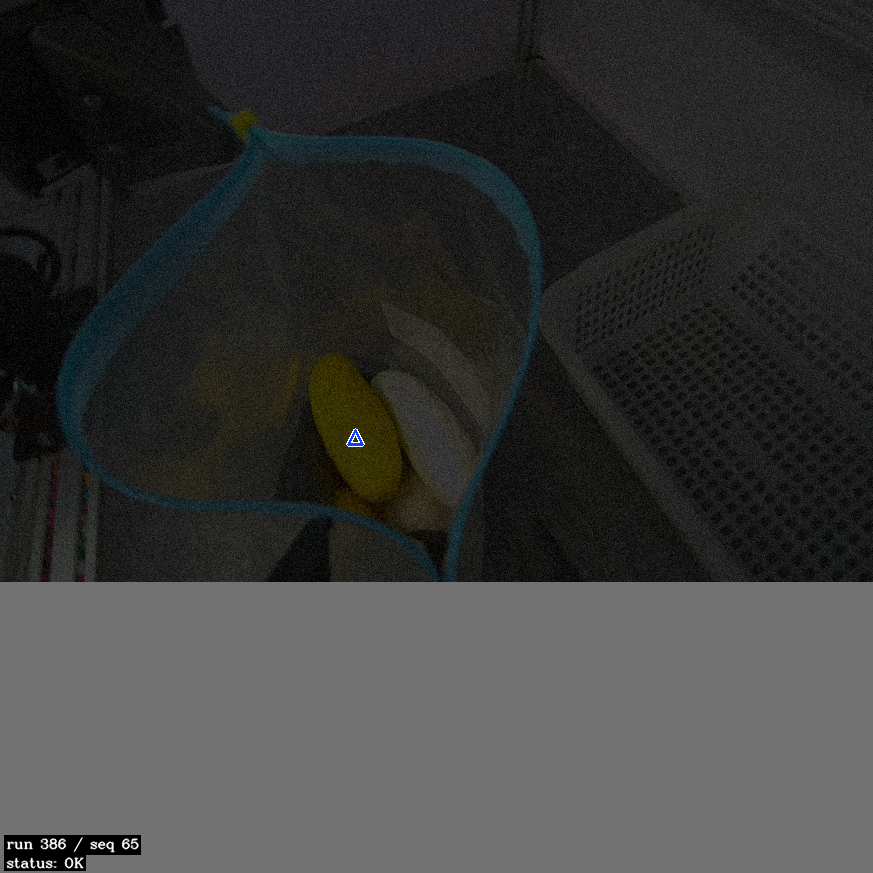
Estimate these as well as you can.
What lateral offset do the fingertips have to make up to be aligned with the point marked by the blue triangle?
0.044 m left, approximately.
